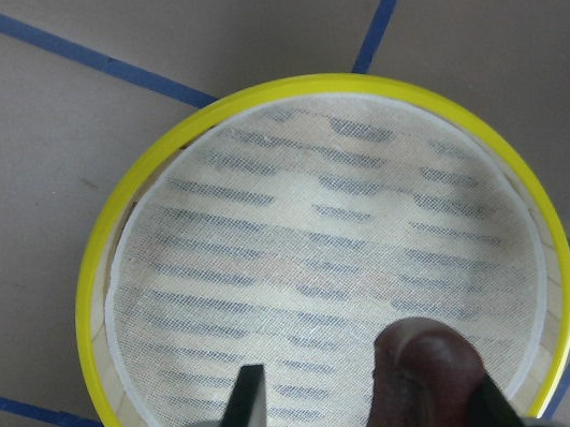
Q1. quick check: the bun located at column 422, row 381 left or right of the tool tip
A1. right

Q2. Vertical offset of the bun located at column 422, row 381 w.r.t. gripper axis, end-effector frame. Give it in centimetres.
A2. up 0.7

